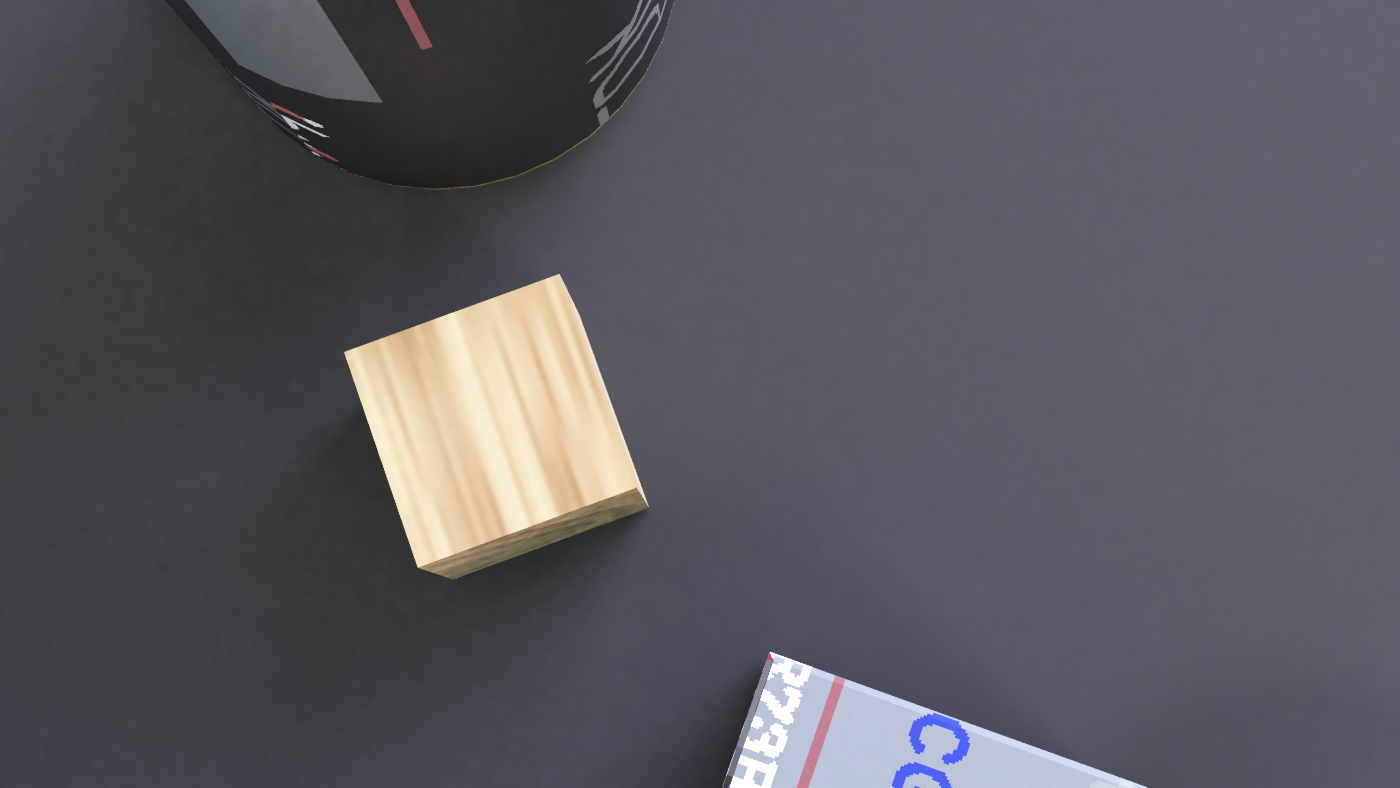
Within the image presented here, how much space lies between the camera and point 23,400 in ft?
0.91

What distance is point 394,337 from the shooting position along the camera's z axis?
0.25m

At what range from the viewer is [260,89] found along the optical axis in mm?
244

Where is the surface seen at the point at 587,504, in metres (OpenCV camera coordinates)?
(-0.014, 0.013, 0.244)

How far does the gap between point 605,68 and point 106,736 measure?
112 millimetres

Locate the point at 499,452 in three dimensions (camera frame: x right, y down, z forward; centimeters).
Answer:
(-2.5, 0.7, 24.5)

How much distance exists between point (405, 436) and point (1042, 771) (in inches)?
3.39

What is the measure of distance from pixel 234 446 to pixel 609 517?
54 mm

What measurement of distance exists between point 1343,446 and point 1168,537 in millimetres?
27

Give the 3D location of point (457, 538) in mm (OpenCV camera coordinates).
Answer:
(-30, 18, 244)

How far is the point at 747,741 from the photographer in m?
0.23

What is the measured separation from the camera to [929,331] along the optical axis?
275 millimetres

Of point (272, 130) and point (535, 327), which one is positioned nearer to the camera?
point (535, 327)

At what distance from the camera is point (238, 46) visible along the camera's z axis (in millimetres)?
224

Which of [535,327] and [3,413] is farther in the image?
[3,413]

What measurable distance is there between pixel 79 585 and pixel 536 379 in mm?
75

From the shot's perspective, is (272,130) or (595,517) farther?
(272,130)

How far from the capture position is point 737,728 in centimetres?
26.8

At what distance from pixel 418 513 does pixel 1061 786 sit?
8.3cm

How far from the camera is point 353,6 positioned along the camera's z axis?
20.1 cm

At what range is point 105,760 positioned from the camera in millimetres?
270
